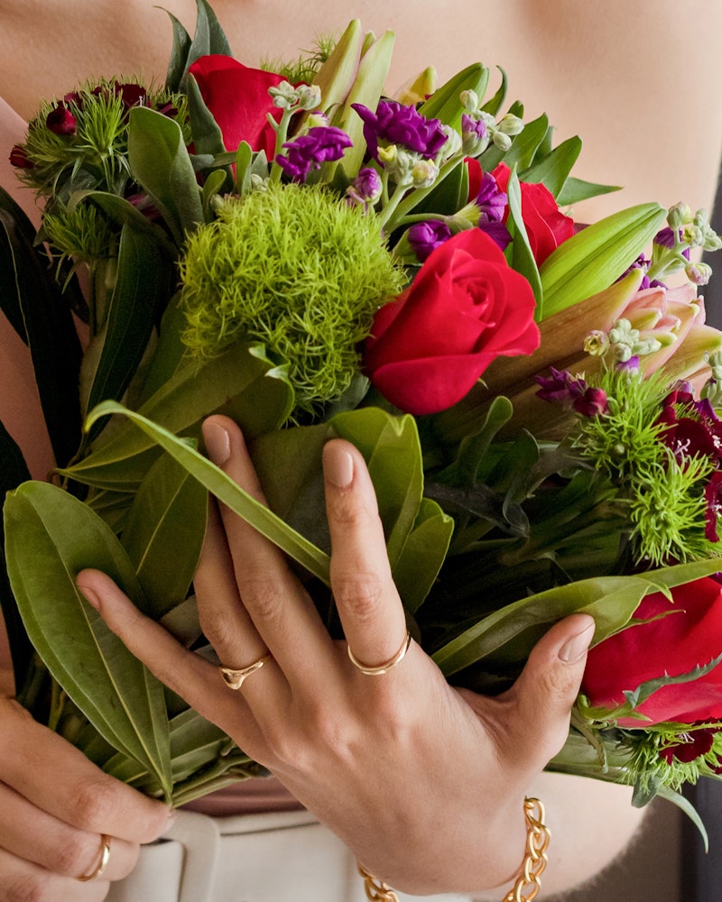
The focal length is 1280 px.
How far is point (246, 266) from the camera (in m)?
0.417
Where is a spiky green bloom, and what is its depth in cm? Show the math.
Position in the image: (289, 284)
Edges: (188, 248), (372, 313)
Apparent size = sqrt((372 - 188)^2 + (313 - 248)^2) = 195 px
Physical size ≈ 6.5 cm
Depth = focal length * physical size / apparent size = 1280 * 6.5 / 195 = 42.7 cm
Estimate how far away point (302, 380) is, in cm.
42.5
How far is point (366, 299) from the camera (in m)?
0.429
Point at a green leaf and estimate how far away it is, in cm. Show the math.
Position in the image: (226, 492)
Edges: (106, 401), (328, 569)
Apparent size = sqrt((328 - 106)^2 + (569 - 401)^2) = 278 px
Physical size ≈ 9.2 cm
Depth = focal length * physical size / apparent size = 1280 * 9.2 / 278 = 42.4 cm
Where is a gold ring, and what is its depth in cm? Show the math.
Position in the image: (385, 664)
Edges: (356, 667), (408, 649)
Apparent size = sqrt((408 - 356)^2 + (667 - 649)^2) = 55 px
Physical size ≈ 2.0 cm
Depth = focal length * physical size / apparent size = 1280 * 2.0 / 55 = 46.5 cm
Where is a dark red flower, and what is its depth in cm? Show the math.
Position in the image: (450, 325)
Edges: (385, 397), (506, 263)
Apparent size = sqrt((506 - 385)^2 + (397 - 263)^2) = 181 px
Physical size ≈ 5.8 cm
Depth = focal length * physical size / apparent size = 1280 * 5.8 / 181 = 41.0 cm
